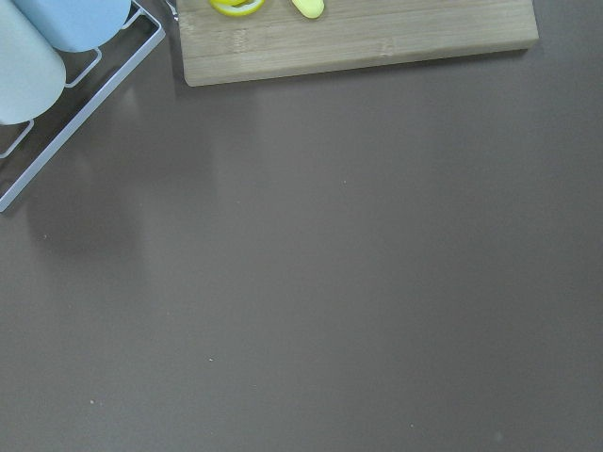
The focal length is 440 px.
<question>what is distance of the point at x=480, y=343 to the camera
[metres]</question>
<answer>Close to 0.397 m.</answer>
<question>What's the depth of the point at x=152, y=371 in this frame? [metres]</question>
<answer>Approximately 0.389 m.</answer>
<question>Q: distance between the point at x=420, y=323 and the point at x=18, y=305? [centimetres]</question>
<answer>About 36.1 cm.</answer>
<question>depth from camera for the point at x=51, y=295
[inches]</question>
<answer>The point at x=51, y=295 sits about 15.4 in away.</answer>
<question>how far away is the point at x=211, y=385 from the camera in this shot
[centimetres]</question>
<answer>The point at x=211, y=385 sits about 38.9 cm away.</answer>
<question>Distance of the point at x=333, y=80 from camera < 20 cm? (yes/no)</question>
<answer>no</answer>
